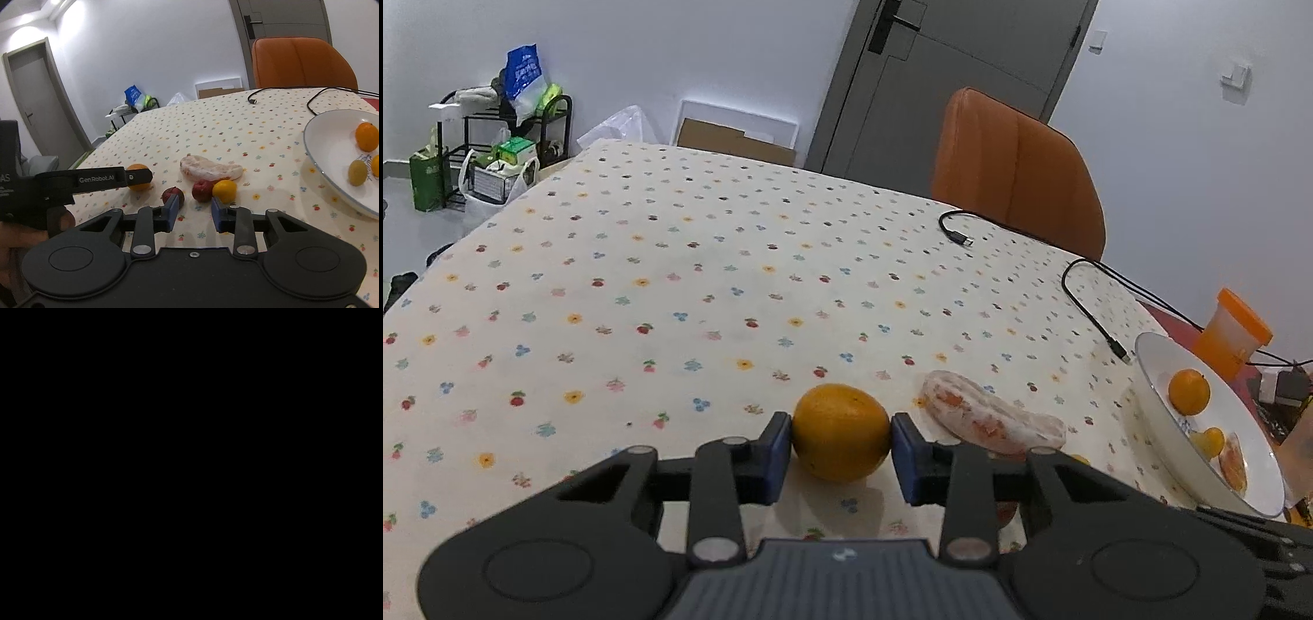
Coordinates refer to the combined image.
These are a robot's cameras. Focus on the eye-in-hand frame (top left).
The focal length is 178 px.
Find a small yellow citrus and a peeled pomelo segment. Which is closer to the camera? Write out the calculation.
Small yellow citrus: pixel (224, 191), depth ≈ 17.8 cm
Peeled pomelo segment: pixel (209, 169), depth ≈ 21.2 cm
Depths: 17.8 < 21.2
Closer to the camera: small yellow citrus
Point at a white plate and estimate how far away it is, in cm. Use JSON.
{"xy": [329, 142], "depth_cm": 18.8}
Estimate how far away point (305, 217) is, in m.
0.138
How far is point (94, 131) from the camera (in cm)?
252.2
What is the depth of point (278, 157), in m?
0.215
